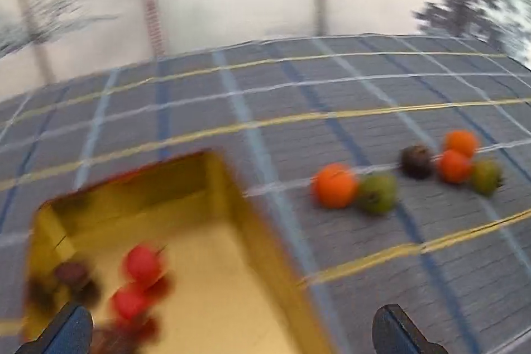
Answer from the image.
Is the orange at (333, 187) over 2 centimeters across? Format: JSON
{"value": true}
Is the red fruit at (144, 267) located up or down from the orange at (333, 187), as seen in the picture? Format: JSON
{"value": "down"}
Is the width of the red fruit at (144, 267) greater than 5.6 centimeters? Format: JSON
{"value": false}
